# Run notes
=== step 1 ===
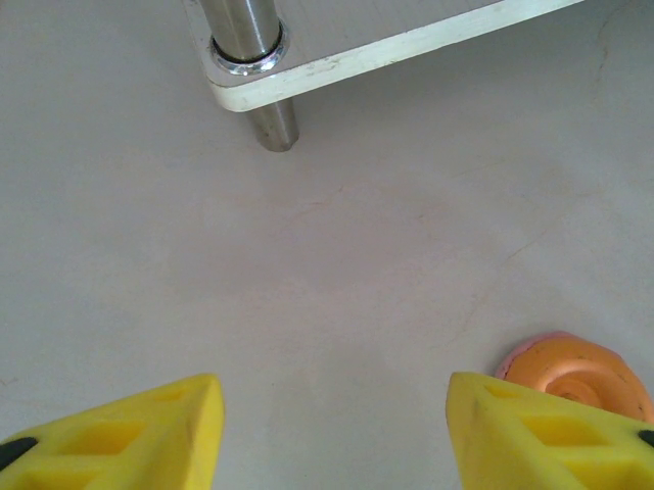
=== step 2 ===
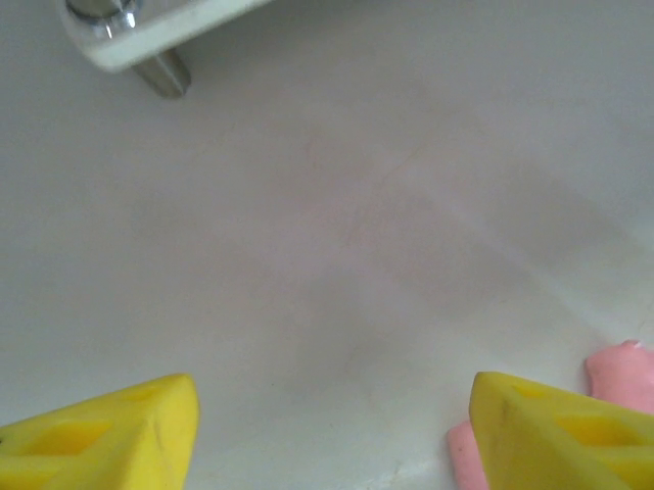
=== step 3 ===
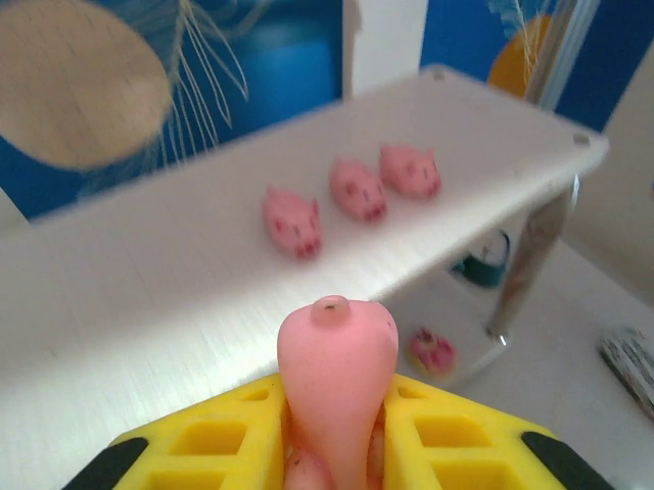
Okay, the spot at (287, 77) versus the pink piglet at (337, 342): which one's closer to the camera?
the pink piglet at (337, 342)
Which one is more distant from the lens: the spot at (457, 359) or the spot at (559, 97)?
the spot at (559, 97)
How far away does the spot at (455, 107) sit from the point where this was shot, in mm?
373 mm
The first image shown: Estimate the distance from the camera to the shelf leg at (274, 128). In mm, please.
196 mm
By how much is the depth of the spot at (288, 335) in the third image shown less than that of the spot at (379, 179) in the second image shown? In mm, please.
133 mm
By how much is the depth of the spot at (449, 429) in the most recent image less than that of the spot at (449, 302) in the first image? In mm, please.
113 mm
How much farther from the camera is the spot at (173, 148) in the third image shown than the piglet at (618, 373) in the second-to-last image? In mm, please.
299 mm
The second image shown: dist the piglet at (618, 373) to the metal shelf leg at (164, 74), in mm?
267 mm
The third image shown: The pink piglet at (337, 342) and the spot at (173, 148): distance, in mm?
473 mm
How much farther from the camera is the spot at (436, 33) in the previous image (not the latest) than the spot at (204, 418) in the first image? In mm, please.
141 mm
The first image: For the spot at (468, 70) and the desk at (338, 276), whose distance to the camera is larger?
the spot at (468, 70)
